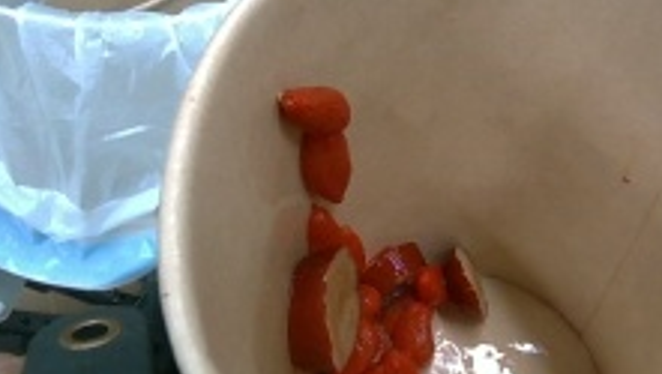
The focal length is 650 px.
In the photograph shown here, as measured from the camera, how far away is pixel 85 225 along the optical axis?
241 millimetres

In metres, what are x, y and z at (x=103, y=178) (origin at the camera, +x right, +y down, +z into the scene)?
(-0.075, -0.003, 0.232)

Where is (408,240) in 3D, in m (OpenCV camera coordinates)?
(0.019, 0.013, 0.155)

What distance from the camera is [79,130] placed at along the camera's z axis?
8.82 inches

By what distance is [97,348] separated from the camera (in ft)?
0.234

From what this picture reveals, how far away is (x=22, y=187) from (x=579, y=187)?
19.9cm

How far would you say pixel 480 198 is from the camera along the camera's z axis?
14.7 centimetres

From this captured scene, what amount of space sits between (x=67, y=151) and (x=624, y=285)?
0.182m

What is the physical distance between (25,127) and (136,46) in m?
0.056

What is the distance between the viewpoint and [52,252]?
0.824 ft

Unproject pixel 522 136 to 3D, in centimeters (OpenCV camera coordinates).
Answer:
(3.8, -1.0, 12.5)

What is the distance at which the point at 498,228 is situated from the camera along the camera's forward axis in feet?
0.501

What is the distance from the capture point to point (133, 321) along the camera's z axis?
0.075m

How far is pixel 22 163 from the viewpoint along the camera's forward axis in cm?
24.1

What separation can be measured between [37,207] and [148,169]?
4.7 centimetres

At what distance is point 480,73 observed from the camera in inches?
4.49
